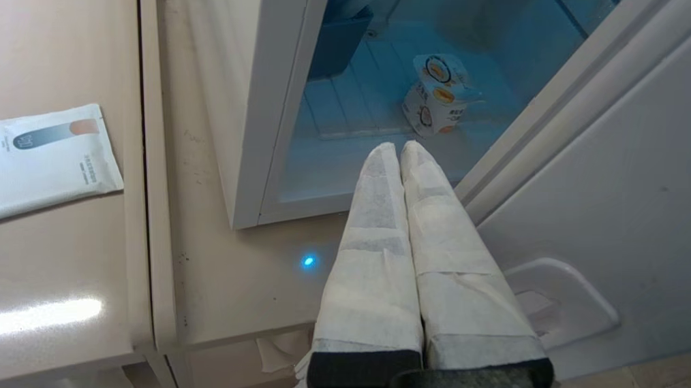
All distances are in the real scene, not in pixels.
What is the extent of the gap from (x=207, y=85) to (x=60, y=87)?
14.7cm

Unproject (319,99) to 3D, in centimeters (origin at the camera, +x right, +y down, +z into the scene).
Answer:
(-2.6, -9.7, 45.0)

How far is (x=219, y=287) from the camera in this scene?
0.385 meters

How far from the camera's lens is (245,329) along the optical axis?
374 mm

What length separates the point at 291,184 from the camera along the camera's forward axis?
15.40 inches

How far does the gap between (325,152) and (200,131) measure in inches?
5.37

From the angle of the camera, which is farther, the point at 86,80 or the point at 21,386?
the point at 86,80

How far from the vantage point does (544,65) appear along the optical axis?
1.583ft

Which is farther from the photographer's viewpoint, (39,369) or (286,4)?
(39,369)

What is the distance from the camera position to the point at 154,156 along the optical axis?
0.408 meters

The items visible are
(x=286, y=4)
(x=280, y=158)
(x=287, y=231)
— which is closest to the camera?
(x=286, y=4)

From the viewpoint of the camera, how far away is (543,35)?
0.472 metres

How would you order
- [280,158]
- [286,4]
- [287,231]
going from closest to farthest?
[286,4]
[280,158]
[287,231]

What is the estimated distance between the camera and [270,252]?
0.412 metres

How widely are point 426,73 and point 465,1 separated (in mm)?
168

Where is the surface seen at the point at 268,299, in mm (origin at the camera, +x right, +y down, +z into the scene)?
(-67, 92, 390)

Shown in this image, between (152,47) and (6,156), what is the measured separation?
0.178 m

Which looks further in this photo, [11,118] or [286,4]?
[11,118]

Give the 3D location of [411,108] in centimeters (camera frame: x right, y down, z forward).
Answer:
(6.8, -8.9, 45.4)

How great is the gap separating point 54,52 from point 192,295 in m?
0.299

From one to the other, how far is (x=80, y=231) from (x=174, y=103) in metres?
0.161

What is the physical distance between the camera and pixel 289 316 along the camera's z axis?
1.273ft

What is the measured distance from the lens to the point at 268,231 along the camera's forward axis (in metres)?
0.421
